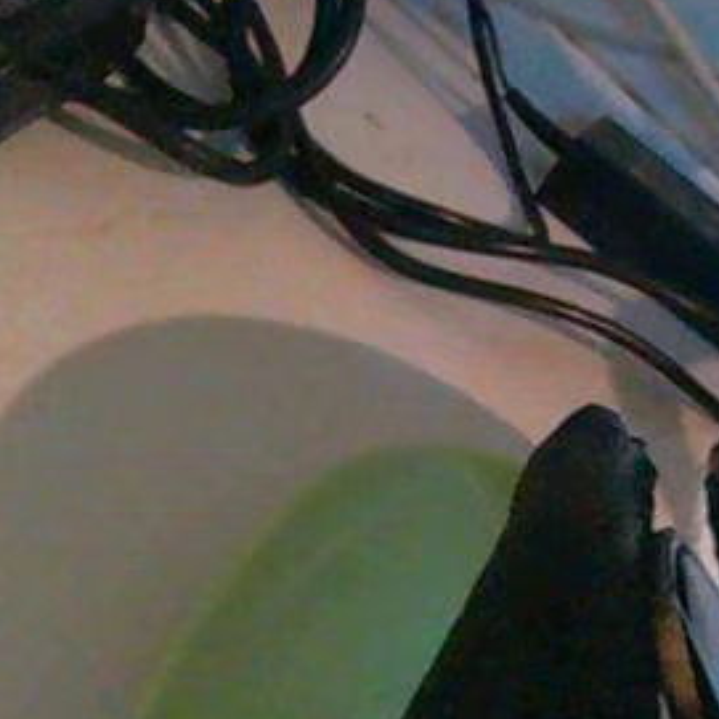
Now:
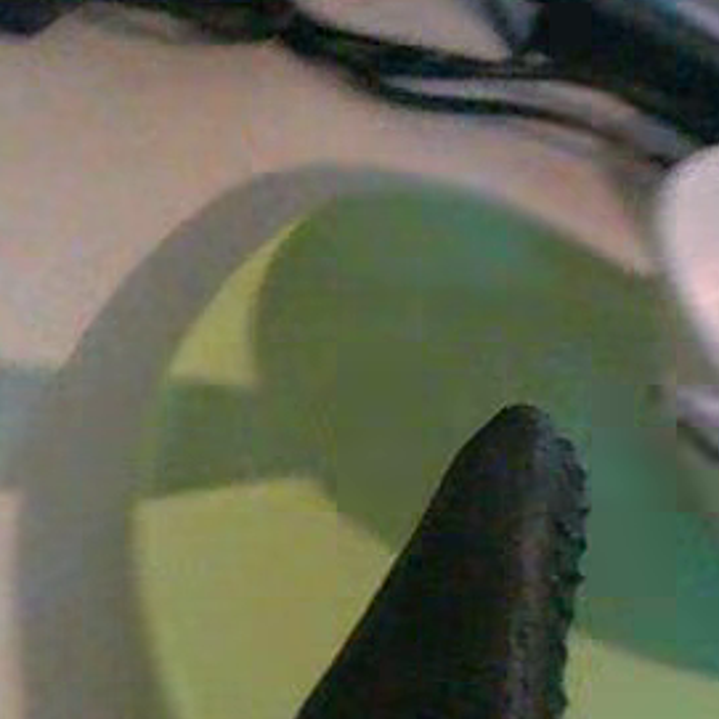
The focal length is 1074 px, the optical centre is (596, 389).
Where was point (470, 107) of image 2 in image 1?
[481, 286]
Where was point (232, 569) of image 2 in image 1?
out of view
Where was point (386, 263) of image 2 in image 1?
[398, 559]
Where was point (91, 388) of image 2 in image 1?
out of view
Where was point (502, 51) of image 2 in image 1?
[511, 202]
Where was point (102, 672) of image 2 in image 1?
out of view
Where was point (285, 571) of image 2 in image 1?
out of view
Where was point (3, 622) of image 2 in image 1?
out of view
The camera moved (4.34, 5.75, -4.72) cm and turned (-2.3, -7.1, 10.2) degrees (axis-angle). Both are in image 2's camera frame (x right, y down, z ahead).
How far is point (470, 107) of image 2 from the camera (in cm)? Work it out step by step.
Same point in image 1: (481, 286)
Lens distortion: small
With the camera's turn undone = (481, 286) rotated by (2.3, 7.1, -10.2) degrees = (593, 253)
Parallax in y = 253 - 107 = 146 px
Pixels from centre = 253 - 389 = -136 px
Depth = (focal length * move down - pixels from centre * move ahead) / parallax = (1074 * 5.75 - (-136) * (-4.72)) / 146 = (6175.5 - 641.92) / 146 = 5533.58 / 146 = 37.9 cm
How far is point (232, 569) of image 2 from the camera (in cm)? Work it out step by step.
Same point in image 1: out of view, so can't triangulate
Depth: about 17.2 cm
